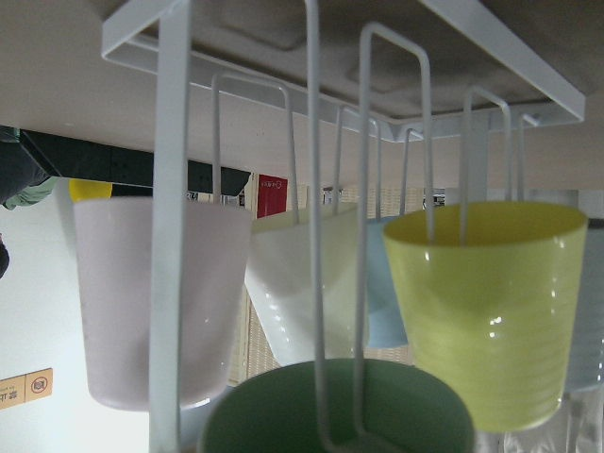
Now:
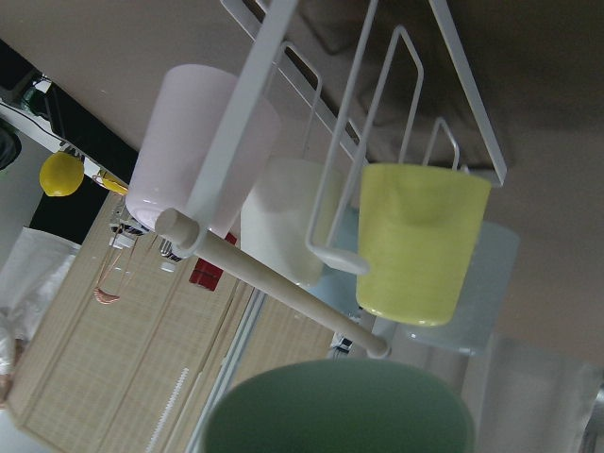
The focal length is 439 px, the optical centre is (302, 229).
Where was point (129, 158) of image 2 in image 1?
[141, 160]
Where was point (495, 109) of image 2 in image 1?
[551, 50]
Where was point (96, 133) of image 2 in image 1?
[92, 155]
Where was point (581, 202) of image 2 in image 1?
out of view
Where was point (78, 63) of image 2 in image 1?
[27, 114]
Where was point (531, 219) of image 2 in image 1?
out of view
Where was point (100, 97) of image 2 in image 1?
[73, 129]
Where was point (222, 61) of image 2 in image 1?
hidden
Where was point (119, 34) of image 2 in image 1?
[40, 88]
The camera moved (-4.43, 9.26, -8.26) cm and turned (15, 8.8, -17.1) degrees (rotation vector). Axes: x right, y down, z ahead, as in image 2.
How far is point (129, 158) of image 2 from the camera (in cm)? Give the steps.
In image 1: (141, 160)
Lens distortion: small
With the camera's turn undone = (141, 160) rotated by (-15, -8.8, 17.1) degrees = (77, 217)
Disparity in y = 217 - 158 = 59 px
Pixels from centre = 217 - 229 = -12 px
Depth = (focal length · move down - pixels from centre · move ahead) / disparity = (439 · 9.26 - (-12) · (-8.26)) / 59 = (4065.14 - 99.12) / 59 = 3966.02 / 59 = 67.2 cm
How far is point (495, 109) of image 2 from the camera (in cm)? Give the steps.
In image 1: (551, 50)
Lens distortion: small
With the camera's turn undone = (551, 50) rotated by (-15, -8.8, 17.1) degrees = (480, 241)
Disparity in y = 241 - 109 = 132 px
Pixels from centre = 241 - 229 = 12 px
Depth = (focal length · move down - pixels from centre · move ahead) / disparity = (439 · 9.26 - 12 · (-8.26)) / 132 = (4065.14 - (-99.12)) / 132 = 4164.26 / 132 = 31.5 cm
